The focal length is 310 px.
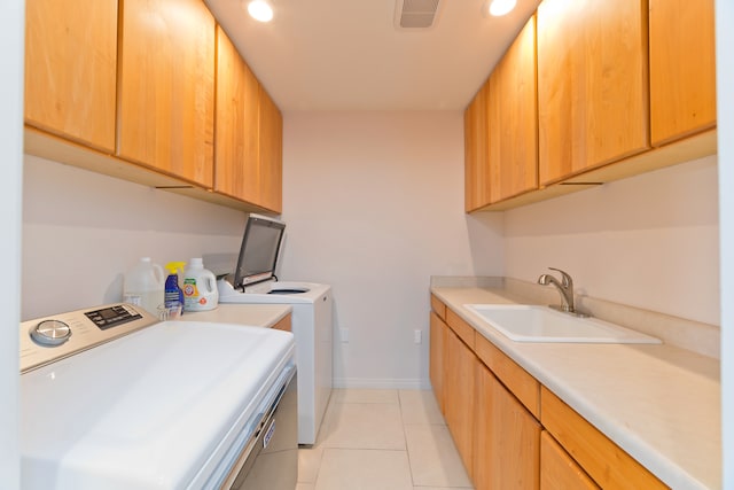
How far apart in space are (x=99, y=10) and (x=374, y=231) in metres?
2.06

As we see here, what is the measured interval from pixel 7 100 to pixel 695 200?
1667 millimetres

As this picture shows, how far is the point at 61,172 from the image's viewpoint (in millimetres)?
1129

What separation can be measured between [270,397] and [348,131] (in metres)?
2.33

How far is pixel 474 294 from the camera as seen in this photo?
227 cm

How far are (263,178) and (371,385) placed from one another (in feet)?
6.28

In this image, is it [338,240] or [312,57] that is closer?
[312,57]

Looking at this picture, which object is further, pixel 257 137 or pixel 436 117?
pixel 436 117

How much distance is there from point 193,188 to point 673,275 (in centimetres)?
209

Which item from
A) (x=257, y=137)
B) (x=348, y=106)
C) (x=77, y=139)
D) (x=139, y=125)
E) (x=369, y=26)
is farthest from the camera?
(x=348, y=106)

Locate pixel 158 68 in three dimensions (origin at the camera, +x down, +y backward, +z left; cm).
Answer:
(-67, -117, 79)

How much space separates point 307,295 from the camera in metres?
2.02

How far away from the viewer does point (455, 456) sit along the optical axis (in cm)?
183

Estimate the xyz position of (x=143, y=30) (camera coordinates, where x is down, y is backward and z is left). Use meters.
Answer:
(-0.76, -1.09, 0.79)

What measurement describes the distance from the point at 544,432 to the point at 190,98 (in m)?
1.85

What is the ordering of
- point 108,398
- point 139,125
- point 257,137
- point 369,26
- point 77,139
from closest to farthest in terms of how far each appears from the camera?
point 108,398
point 77,139
point 139,125
point 369,26
point 257,137

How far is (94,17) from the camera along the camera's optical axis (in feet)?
2.96

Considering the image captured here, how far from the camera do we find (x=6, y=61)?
0.35 meters

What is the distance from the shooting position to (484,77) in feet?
6.95

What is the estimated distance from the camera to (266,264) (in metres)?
2.44

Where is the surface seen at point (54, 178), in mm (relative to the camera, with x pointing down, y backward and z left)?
(-238, -1104, 1120)

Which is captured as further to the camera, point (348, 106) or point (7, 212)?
point (348, 106)

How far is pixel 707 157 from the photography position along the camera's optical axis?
0.99 metres
